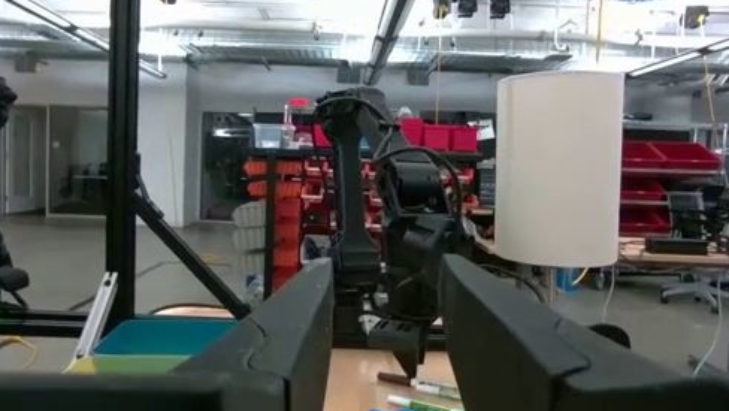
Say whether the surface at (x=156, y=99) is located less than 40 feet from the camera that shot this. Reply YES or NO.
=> YES
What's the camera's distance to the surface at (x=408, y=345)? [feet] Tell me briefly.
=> 1.9 feet or so.
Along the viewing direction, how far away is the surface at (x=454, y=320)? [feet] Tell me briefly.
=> About 0.3 feet.
